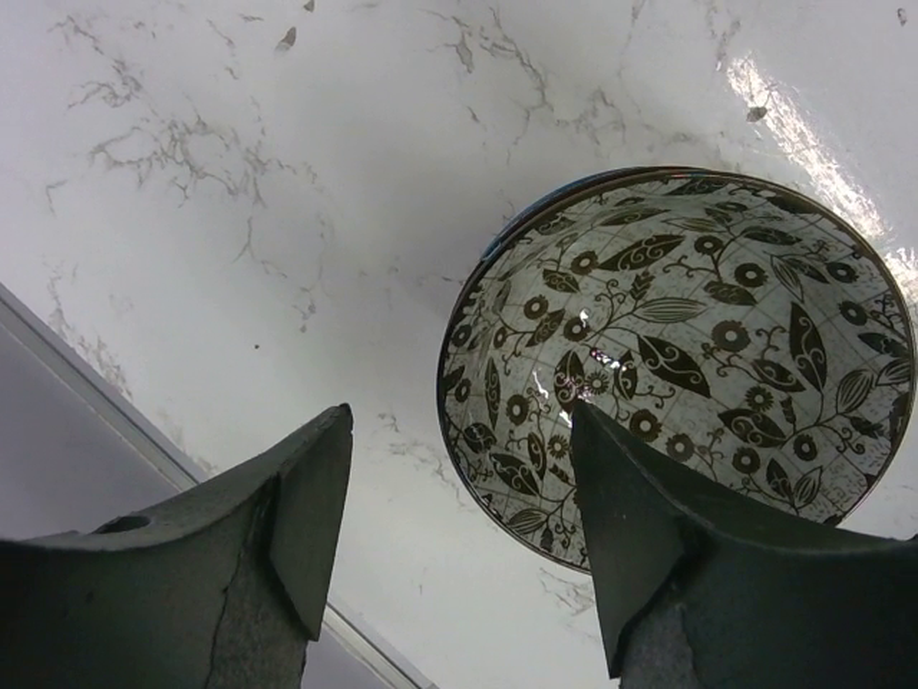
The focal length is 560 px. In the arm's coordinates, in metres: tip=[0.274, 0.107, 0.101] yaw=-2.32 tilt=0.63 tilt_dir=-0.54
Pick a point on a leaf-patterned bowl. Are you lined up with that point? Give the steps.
Leaf-patterned bowl: pixel (706, 305)
Where the gripper would land, going straight down: (466, 405)
Offset right in the image ≈ 0.071 m
Offset up in the image ≈ 0.024 m
Image right, in the arm's axes = (cos(yaw), sin(yaw)) = (cos(-2.32), sin(-2.32)) = (-0.681, -0.732)
Image up, in the arm's axes = (-sin(yaw), cos(yaw)) = (0.732, -0.681)
Move = offset right × image right + offset up × image up = 0.071 × (-0.681, -0.732) + 0.024 × (0.732, -0.681) = (-0.031, -0.068) m
New position = tip + move = (0.274, 0.107) + (-0.031, -0.068) = (0.243, 0.039) m
Distance to move = √((-0.031)² + (-0.068)²) = 0.075 m
Lined up (within 0.02 m)? 0.075 ≥ 0.02, so no
